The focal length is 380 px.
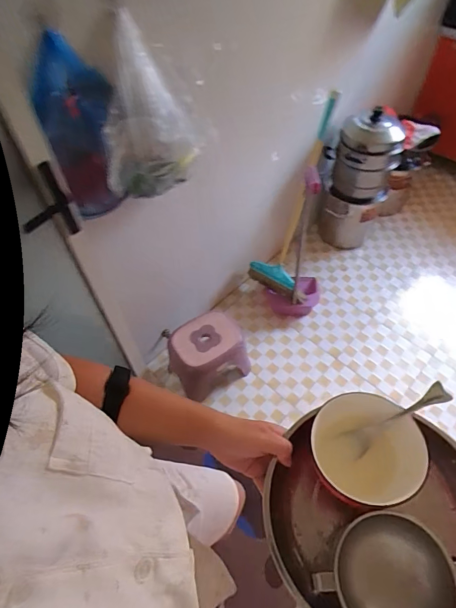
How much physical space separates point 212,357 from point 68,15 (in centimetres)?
107.6

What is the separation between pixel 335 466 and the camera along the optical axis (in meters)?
0.476

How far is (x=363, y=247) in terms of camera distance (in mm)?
2022

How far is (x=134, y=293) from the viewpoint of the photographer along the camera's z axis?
81.02 inches

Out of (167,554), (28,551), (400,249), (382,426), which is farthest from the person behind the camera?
(400,249)

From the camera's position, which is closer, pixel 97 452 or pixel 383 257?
pixel 97 452

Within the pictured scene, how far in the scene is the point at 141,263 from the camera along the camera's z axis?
1976 mm

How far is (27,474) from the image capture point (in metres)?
0.261

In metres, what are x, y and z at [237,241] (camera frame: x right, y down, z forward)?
(0.045, -0.298, 1.811)

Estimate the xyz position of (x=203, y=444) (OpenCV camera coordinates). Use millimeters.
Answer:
(-31, 177, 475)

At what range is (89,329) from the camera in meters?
1.098

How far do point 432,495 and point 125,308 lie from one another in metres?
1.824

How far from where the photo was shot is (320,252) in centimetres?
208.6

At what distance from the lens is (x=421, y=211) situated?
219.7 cm

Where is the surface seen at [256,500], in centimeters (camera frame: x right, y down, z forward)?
(10.4, 71.6, 138.1)

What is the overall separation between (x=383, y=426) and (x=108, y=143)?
815 millimetres

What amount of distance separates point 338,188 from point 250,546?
1.531 metres

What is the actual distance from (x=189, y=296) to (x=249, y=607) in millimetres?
1333

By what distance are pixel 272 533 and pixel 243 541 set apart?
41.16 inches

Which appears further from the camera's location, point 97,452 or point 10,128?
point 10,128

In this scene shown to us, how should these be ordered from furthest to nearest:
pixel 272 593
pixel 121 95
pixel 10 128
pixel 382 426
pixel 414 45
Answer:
1. pixel 414 45
2. pixel 272 593
3. pixel 121 95
4. pixel 10 128
5. pixel 382 426

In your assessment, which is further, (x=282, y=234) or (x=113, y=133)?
(x=282, y=234)

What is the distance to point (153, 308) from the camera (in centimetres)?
208.3
